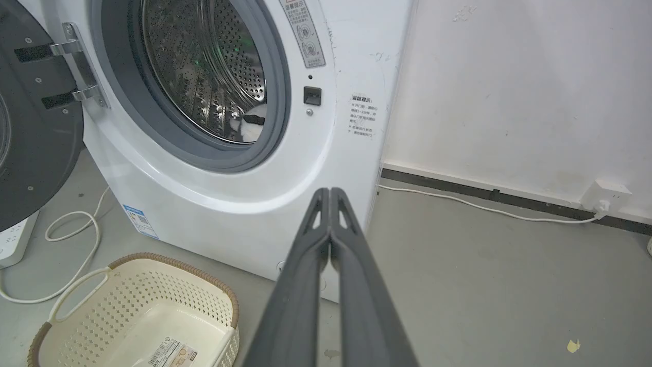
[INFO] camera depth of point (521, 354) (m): 0.517
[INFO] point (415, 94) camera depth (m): 0.748
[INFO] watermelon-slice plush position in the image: Not in view.
